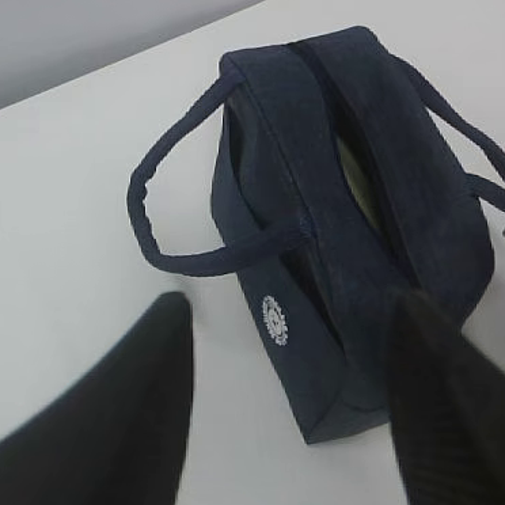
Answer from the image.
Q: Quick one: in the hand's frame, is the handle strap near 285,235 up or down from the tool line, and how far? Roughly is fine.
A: 9cm down
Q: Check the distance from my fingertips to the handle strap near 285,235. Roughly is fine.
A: 24cm
